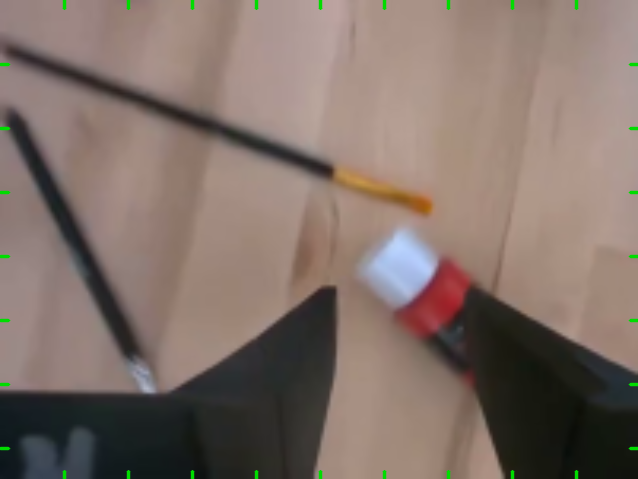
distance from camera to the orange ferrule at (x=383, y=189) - 18.4 cm
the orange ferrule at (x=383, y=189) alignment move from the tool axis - 0.4 cm left and 1.2 cm up
